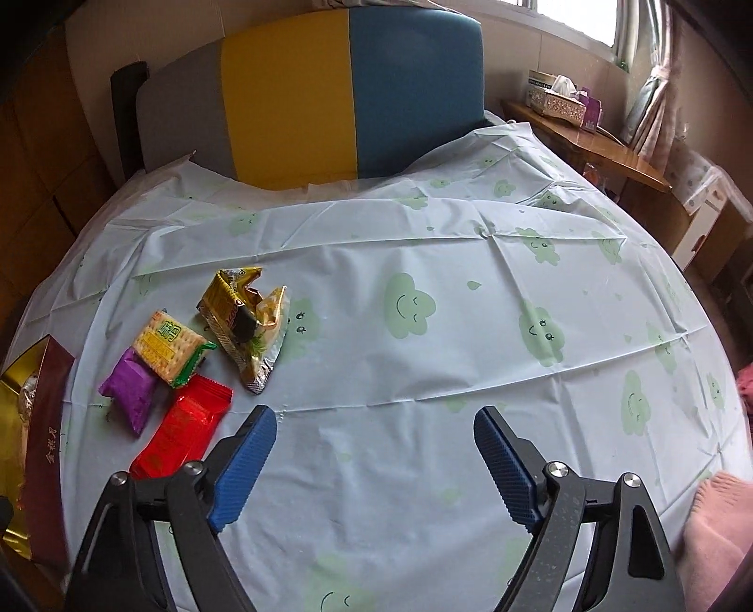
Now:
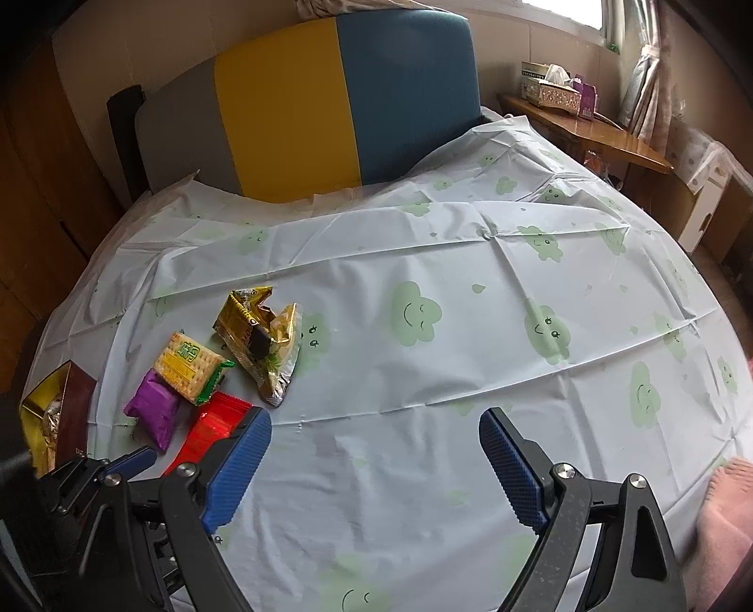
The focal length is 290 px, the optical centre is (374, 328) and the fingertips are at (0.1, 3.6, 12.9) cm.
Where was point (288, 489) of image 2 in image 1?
[267, 483]
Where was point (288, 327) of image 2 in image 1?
[275, 310]
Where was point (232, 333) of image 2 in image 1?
[216, 314]
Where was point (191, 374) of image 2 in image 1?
[171, 355]
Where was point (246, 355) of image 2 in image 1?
[229, 337]
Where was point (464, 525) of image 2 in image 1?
[453, 527]
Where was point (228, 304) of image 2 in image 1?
[214, 284]
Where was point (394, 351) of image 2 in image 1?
[384, 342]
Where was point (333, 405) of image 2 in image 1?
[319, 395]
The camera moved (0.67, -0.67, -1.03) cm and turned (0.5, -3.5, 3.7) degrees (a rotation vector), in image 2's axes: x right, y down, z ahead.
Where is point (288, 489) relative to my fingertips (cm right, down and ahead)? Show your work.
Same point in image 1: (267, 483)
Lens distortion: too large to triangulate
Estimated depth ≈ 18.2 cm
Right of the camera ≈ -6.3 cm
Down from the camera ≈ 11.8 cm
From the fingertips = (right, down, depth) − fingertips = (-6.3, 11.8, 18.2) − (0.1, 3.6, 12.9) = (-6.4, 8.2, 5.3) cm
Is that point where the fingertips would close? no
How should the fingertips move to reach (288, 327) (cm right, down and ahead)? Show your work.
Same point in image 1: (275, 310)
Lens distortion: small
With the camera's turn undone = (275, 310) rotated by (-0.5, 3.5, -3.7) degrees = (294, 319)
Shift in y = 319 − 327 = -8 px, too small to triangulate
Estimated depth ≈ 22.9 cm
Right of the camera ≈ -7.0 cm
Down from the camera ≈ -0.1 cm
From the fingertips = (right, down, depth) − fingertips = (-7.0, -0.1, 22.9) − (0.1, 3.6, 12.9) = (-7.1, -3.7, 10.0) cm
Is that point where the fingertips would close? no
